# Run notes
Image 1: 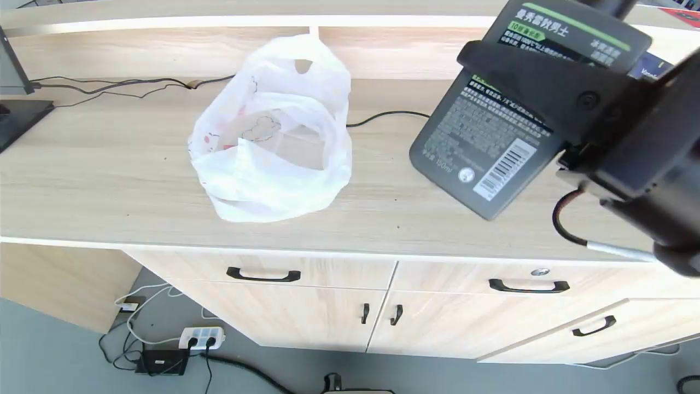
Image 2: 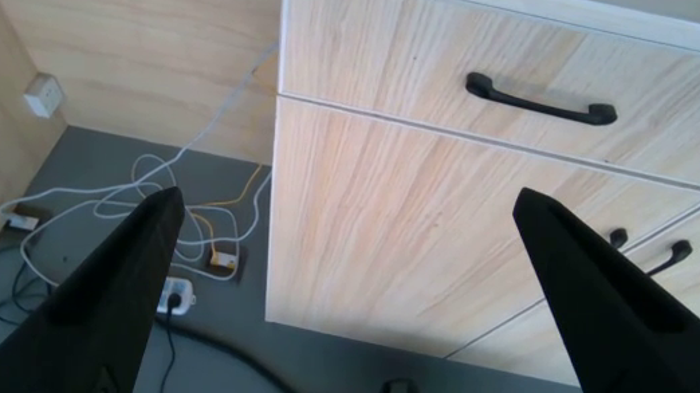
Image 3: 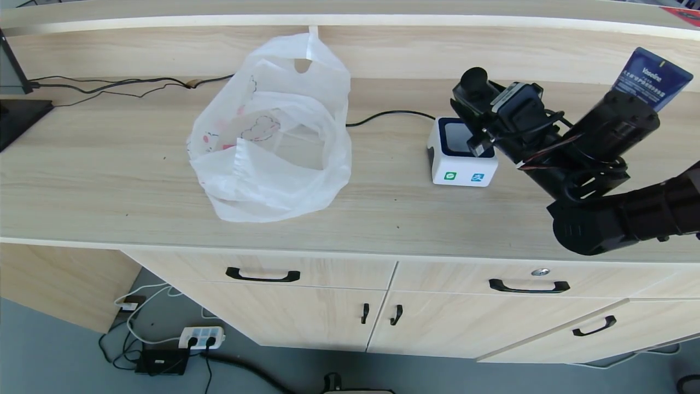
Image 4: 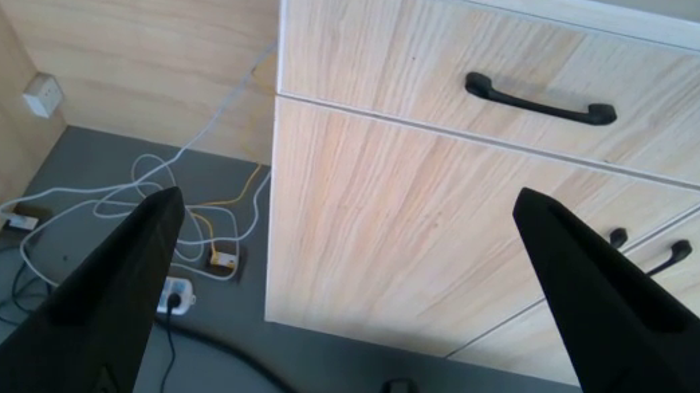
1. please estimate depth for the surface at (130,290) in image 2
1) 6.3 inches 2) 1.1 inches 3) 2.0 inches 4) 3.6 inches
4
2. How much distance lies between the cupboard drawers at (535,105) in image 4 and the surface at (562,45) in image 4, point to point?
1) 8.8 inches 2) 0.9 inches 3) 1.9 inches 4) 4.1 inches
3
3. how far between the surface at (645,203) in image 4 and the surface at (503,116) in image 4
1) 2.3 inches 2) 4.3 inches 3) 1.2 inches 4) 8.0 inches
4
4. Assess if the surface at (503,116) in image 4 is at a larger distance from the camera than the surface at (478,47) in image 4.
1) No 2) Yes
2
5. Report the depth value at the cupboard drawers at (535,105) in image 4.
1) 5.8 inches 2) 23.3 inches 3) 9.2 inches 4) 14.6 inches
4
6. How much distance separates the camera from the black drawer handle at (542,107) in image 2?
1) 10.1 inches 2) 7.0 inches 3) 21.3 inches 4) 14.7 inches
4
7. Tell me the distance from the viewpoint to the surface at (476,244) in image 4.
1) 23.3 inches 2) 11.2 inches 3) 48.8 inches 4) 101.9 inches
1
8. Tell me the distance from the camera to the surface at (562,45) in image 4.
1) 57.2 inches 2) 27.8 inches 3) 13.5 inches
3
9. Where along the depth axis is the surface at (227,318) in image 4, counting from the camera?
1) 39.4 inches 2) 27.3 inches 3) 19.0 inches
1
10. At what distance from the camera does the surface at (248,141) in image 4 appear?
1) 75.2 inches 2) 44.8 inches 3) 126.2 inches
2
